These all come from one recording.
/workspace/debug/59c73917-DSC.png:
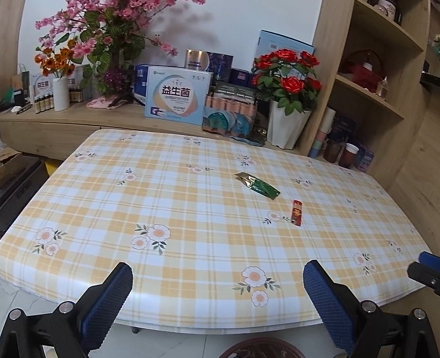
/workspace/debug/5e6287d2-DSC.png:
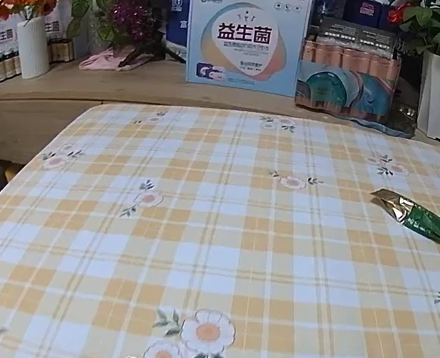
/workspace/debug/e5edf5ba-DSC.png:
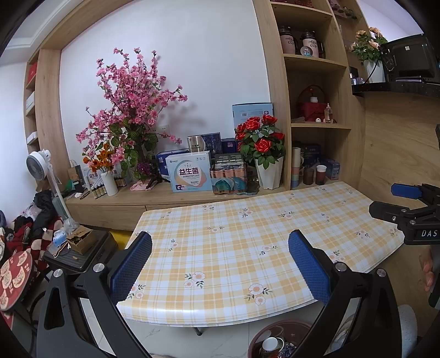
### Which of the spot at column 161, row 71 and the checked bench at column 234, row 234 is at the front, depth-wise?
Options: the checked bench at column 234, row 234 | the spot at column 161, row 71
the checked bench at column 234, row 234

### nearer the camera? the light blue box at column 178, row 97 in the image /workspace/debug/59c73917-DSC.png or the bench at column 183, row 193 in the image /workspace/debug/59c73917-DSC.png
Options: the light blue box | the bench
the bench

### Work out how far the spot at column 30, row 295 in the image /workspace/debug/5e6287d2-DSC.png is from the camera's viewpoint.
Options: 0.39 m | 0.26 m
0.26 m

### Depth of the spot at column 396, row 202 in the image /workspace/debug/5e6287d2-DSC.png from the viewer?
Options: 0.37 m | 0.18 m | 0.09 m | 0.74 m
0.37 m

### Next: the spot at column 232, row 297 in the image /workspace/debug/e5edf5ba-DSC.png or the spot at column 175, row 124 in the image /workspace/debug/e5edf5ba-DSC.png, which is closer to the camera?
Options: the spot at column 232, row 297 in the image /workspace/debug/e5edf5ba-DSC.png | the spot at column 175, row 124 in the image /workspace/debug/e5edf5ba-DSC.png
the spot at column 232, row 297 in the image /workspace/debug/e5edf5ba-DSC.png

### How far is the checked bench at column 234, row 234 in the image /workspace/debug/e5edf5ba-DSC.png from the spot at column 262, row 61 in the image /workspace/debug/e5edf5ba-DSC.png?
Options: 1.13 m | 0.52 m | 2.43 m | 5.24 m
1.13 m

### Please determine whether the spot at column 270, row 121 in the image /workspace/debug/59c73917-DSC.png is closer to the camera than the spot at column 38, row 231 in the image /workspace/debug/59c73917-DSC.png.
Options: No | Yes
No

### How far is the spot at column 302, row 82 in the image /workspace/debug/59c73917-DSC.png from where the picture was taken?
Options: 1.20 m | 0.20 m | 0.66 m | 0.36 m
0.66 m

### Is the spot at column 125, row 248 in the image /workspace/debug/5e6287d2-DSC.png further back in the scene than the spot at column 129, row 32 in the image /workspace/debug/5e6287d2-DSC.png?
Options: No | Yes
No

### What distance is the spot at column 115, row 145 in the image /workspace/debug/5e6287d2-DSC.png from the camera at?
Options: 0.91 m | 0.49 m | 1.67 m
0.49 m

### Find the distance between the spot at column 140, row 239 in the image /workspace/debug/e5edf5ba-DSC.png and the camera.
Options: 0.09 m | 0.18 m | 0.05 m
0.09 m

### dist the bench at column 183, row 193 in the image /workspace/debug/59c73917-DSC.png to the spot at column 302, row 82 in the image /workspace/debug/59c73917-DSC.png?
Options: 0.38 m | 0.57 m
0.57 m

